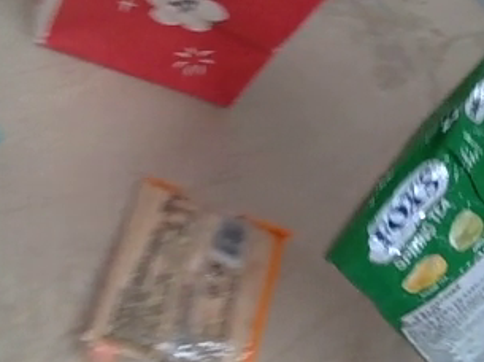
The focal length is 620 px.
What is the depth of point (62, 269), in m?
0.26
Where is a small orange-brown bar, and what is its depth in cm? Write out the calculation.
Pixel: (184, 300)
Edge pixels: (104, 268), (264, 332)
Span in pixels = sqrt((264 - 104)^2 + (332 - 268)^2) = 172 px
True span ≈ 7.8 cm
Depth = focal length * true span / span in pixels = 620 * 7.8 / 172 = 28.1 cm
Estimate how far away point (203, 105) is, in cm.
34.6
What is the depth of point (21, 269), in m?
0.25
